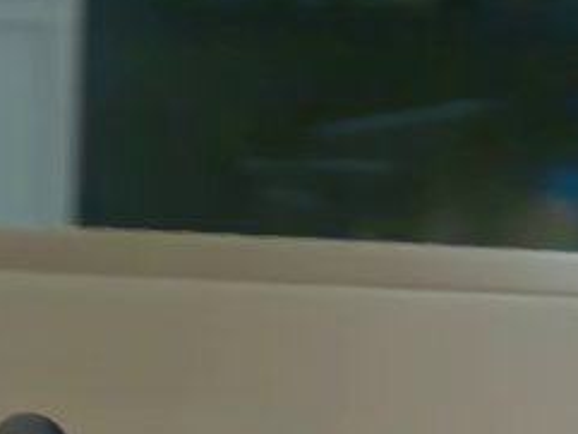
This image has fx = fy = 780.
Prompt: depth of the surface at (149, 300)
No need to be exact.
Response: 2 feet

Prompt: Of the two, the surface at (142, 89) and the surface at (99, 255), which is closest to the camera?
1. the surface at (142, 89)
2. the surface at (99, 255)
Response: 2.

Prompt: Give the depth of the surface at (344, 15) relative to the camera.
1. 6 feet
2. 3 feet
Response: 1.

